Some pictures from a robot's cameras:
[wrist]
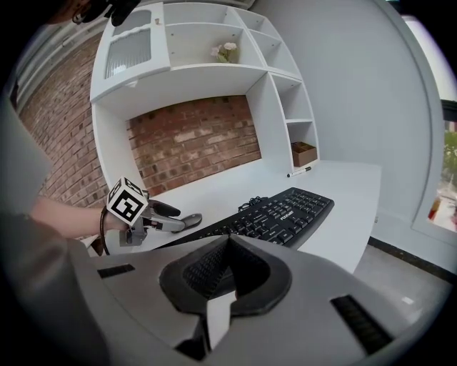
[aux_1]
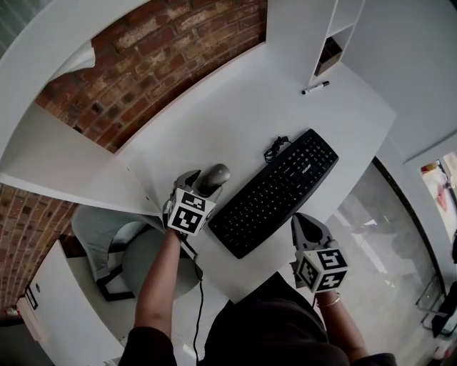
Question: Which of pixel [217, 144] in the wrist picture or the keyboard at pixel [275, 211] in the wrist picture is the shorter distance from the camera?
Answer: keyboard at pixel [275, 211] in the wrist picture

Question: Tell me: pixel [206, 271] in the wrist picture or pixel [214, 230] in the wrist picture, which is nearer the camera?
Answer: pixel [206, 271] in the wrist picture

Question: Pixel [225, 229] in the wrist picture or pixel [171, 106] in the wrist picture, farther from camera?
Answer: pixel [171, 106] in the wrist picture

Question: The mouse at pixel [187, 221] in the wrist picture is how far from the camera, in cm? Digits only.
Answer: 30.0

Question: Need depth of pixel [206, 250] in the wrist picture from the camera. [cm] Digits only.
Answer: 7.5

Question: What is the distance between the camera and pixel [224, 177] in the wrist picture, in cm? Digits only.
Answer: 60.3

